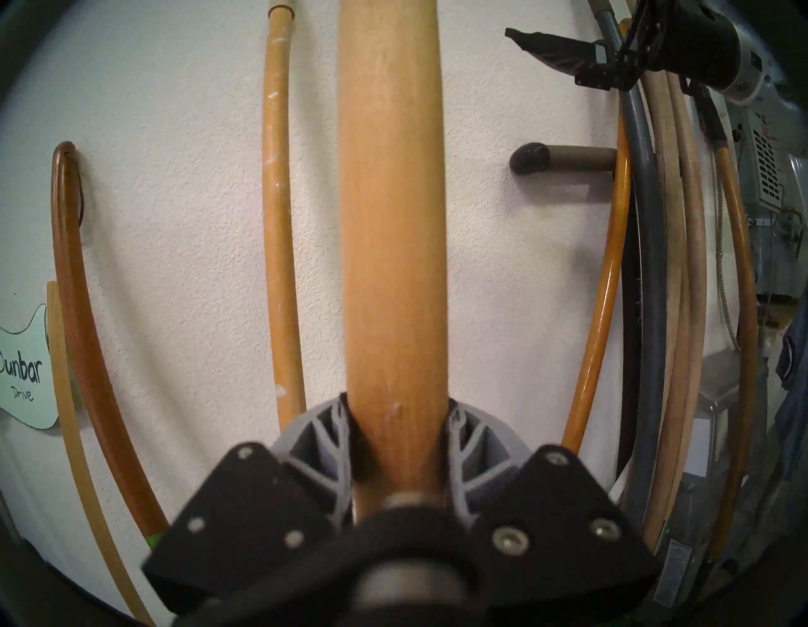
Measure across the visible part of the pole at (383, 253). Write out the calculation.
Real size ≈ 3.4 cm
Edges: (342, 255), (447, 252)
Size in the image = sqrt((447 - 342)^2 + (255 - 252)^2) = 105 px
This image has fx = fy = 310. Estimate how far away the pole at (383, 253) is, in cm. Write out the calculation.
Depth = focal length * real size / size in the image = 310 * 3.4 / 105 = 10.0 cm
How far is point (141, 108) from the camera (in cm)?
26.4
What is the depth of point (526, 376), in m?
0.45
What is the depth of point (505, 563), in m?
0.05
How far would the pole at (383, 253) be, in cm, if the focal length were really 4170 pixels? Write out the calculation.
Depth = focal length * real size / size in the image = 4170 * 3.4 / 105 = 135.0 cm
